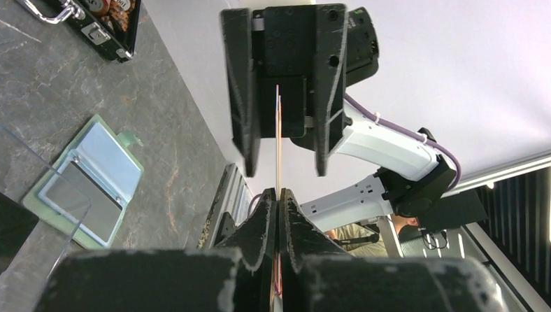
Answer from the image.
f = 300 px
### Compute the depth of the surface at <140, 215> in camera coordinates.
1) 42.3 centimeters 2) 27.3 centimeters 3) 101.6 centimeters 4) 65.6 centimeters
1) 42.3 centimeters

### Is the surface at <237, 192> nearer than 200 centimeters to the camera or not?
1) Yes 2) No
1) Yes

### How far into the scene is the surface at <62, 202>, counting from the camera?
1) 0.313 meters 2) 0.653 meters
1) 0.313 meters

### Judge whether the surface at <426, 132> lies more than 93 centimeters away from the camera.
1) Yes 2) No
2) No

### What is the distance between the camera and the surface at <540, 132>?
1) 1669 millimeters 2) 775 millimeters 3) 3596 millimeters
2) 775 millimeters

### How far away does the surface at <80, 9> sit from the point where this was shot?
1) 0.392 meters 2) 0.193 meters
1) 0.392 meters

